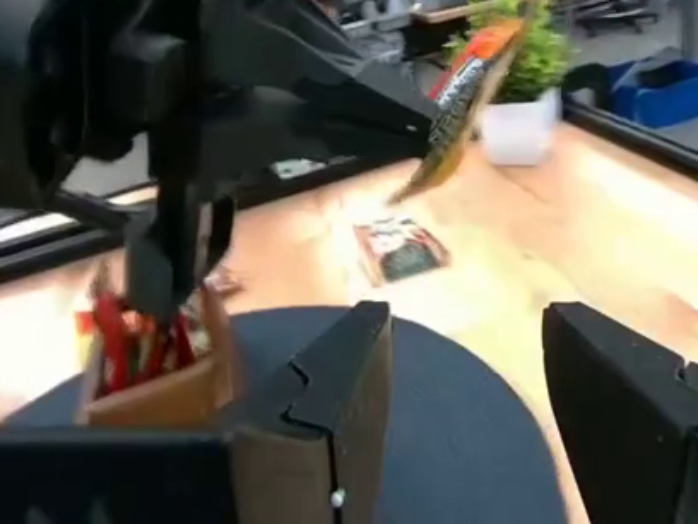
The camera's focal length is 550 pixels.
[request] Compute the lateral displacement of the potted plant from the center of the fingertips. Use inches.
[reply] 3.5 inches to the right
[request] In gripper-forward terms, how far away is the potted plant from the tips? Use inches.
[reply] about 16.9 inches
